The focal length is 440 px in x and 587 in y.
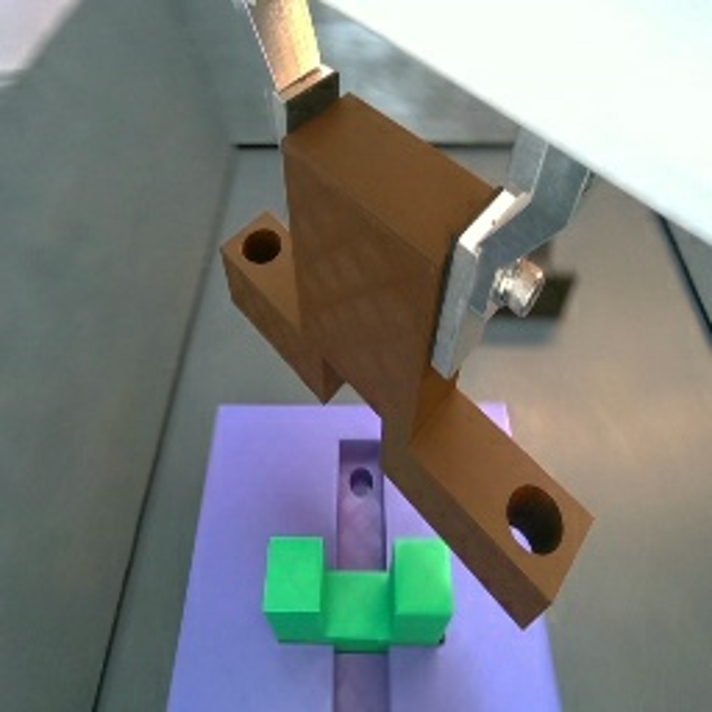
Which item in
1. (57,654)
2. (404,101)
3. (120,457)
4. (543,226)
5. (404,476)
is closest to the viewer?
(543,226)

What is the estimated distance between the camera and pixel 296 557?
23.9cm

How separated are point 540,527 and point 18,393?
1.151 ft

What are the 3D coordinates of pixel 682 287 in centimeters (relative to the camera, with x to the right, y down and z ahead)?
(36.2, -5.8, 46.6)

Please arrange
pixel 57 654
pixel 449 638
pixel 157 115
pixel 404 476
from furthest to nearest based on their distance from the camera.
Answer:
pixel 157 115, pixel 57 654, pixel 449 638, pixel 404 476

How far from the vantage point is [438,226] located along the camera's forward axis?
0.124m

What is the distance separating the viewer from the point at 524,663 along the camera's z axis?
26.0 cm

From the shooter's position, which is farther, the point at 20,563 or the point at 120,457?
the point at 120,457

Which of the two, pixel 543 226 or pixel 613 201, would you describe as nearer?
pixel 543 226

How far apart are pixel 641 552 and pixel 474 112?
0.440 meters

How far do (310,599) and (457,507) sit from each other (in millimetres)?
101

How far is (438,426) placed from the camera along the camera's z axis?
0.593ft

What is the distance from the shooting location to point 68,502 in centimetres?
32.0

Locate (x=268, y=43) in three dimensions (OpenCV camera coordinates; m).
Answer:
(-0.025, -0.074, 0.135)

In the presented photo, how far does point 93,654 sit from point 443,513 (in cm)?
27.6

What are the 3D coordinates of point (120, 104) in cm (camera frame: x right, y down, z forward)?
(-24.7, -20.8, 46.9)

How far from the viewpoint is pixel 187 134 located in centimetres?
53.9

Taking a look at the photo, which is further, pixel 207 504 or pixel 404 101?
pixel 404 101

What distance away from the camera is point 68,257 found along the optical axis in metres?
0.377

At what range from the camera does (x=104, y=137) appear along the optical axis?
44.1cm

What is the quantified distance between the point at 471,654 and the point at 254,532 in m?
0.152

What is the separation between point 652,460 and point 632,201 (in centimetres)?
27.8

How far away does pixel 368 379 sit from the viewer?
0.574 feet
